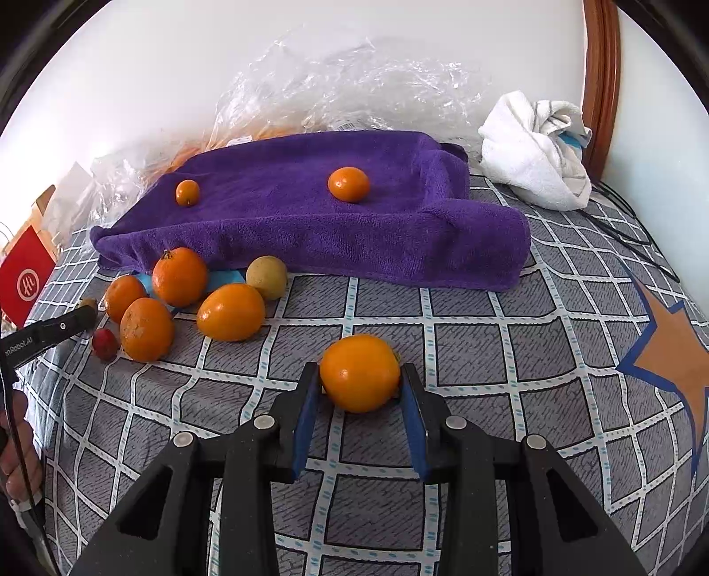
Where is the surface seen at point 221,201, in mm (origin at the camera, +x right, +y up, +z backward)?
(-151, 109, -255)

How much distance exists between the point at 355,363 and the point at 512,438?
80 millimetres

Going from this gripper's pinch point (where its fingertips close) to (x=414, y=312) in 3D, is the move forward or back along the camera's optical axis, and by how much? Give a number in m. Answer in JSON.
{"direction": "forward", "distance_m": 0.019}

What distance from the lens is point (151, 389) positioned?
0.119m

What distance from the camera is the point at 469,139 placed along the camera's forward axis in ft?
1.057

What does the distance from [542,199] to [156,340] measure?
0.331m

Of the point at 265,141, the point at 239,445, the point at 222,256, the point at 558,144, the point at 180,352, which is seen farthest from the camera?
the point at 265,141

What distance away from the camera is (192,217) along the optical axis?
24.0cm

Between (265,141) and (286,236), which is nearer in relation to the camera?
(286,236)

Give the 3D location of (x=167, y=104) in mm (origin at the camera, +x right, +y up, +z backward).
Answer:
(-393, 402, -337)

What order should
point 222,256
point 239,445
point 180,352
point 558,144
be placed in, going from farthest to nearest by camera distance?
point 558,144
point 222,256
point 180,352
point 239,445

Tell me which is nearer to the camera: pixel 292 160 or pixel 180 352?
pixel 180 352

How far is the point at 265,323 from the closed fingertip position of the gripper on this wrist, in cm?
6.6

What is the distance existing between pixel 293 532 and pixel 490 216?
0.596 ft

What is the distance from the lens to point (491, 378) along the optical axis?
119mm

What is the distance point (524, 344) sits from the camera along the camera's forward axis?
0.127 meters

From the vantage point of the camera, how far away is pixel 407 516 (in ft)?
0.266

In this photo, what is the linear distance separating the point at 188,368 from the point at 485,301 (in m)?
0.179

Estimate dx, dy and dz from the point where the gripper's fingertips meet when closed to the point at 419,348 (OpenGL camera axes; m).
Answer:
(0.028, 0.013, -0.004)

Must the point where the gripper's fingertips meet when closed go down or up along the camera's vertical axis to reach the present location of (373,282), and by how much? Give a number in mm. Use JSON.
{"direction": "up", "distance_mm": 48}

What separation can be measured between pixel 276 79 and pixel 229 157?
162 millimetres

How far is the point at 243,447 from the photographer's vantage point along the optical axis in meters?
0.062

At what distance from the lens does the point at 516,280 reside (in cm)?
15.0

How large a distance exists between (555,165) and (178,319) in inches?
13.43

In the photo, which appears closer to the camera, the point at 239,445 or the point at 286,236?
the point at 239,445

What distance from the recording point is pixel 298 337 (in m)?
0.143

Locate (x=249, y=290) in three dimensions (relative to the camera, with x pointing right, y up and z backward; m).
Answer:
(-0.060, 0.006, -0.139)
